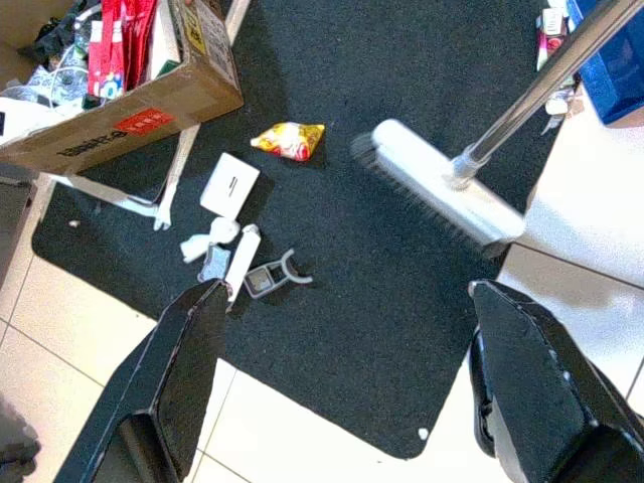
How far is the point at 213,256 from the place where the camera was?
768 millimetres

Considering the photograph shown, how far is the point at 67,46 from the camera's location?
83.1cm

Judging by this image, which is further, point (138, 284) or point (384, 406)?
point (138, 284)

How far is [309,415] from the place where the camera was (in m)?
0.719

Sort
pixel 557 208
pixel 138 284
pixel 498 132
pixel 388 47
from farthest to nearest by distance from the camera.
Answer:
pixel 138 284 → pixel 388 47 → pixel 557 208 → pixel 498 132

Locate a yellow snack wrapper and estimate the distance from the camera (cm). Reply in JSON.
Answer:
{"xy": [289, 141], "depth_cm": 71.0}

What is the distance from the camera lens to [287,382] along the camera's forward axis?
0.732 meters

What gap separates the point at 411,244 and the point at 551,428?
0.623 meters

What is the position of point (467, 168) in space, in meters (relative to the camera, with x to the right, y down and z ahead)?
(0.147, -0.072, 0.422)

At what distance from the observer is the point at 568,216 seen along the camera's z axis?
0.634 meters

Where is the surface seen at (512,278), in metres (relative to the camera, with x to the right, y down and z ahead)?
(0.298, 0.065, 0.649)

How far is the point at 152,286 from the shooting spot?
821mm

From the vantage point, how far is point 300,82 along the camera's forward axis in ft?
2.491

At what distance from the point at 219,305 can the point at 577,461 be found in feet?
0.267

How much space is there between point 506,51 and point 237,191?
505 millimetres

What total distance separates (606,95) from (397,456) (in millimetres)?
658

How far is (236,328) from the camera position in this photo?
0.763m

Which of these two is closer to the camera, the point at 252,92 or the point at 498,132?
the point at 498,132

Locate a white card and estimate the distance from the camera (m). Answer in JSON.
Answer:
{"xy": [228, 184], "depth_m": 0.720}
